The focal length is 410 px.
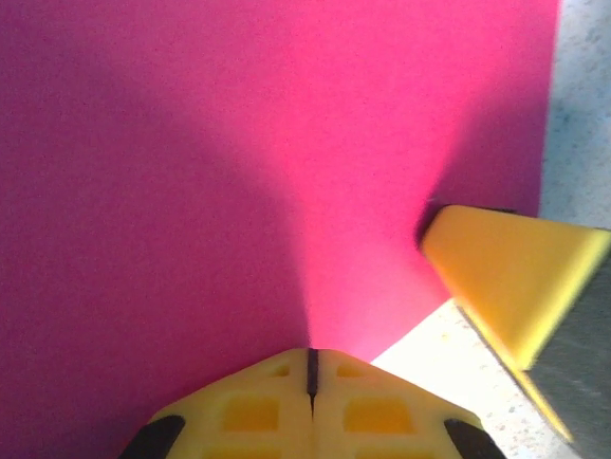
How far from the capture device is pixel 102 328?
0.07 metres

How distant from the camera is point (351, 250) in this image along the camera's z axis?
0.310ft

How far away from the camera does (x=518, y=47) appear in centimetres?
11.8

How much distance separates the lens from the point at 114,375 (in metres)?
0.07

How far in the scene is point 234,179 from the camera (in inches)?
2.82

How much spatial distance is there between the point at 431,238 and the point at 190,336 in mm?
67

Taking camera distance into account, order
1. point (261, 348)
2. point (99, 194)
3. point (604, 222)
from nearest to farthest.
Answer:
point (99, 194), point (261, 348), point (604, 222)

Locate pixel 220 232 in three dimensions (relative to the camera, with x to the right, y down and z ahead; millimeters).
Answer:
(-15, 0, 73)

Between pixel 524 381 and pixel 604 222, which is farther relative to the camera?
pixel 604 222

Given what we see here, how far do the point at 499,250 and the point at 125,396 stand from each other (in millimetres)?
85

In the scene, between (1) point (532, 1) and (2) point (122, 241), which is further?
(1) point (532, 1)

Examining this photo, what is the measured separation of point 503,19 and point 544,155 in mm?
66

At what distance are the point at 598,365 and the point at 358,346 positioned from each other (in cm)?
5.3

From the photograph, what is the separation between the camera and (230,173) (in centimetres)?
7.1

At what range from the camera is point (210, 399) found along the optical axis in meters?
0.07

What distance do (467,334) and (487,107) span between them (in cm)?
8.2

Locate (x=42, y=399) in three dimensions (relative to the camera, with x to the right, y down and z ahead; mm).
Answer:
(-40, 26, 63)

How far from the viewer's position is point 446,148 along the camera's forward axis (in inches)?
4.35

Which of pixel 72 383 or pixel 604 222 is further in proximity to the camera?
pixel 604 222

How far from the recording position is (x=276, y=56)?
7.0 centimetres

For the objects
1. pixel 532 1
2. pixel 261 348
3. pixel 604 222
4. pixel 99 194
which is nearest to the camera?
pixel 99 194

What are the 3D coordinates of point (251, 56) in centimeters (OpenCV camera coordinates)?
(-0.9, -2.9, 6.8)

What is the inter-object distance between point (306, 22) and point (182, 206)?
3.9 cm
